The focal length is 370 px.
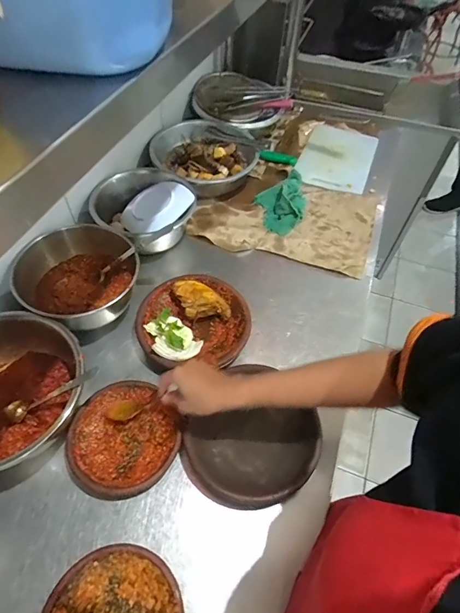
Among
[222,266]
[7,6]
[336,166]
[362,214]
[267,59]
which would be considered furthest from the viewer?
[267,59]

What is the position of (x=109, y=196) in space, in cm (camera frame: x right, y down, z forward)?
(-25.6, -23.4, 78.5)

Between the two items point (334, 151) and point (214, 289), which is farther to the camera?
point (334, 151)

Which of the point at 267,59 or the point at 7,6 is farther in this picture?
the point at 267,59

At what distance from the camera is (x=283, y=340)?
27.50 inches

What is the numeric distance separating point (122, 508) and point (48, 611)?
0.428ft

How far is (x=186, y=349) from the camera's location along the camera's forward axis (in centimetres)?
64.1

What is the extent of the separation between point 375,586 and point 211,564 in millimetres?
340

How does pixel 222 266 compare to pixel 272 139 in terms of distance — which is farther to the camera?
pixel 272 139

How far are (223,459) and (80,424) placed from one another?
0.226m

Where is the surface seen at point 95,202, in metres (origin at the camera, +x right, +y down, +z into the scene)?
(-0.278, -0.214, 0.764)

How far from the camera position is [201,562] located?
49.3 centimetres

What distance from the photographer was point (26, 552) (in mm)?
497

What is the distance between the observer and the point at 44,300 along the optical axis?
64.9 cm

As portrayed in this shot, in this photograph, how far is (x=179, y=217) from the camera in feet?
2.513

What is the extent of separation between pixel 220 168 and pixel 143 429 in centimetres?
64.4

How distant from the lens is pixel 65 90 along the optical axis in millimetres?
385

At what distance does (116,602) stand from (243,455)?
23.6 centimetres

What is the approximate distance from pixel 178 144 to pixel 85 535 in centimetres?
91.4

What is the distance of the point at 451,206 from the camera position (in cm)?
246.9

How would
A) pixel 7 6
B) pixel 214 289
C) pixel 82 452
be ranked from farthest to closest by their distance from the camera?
pixel 214 289 > pixel 82 452 > pixel 7 6

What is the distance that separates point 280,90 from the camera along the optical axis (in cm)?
111.5

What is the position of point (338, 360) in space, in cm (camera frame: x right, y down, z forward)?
(13.6, 6.7, 46.2)
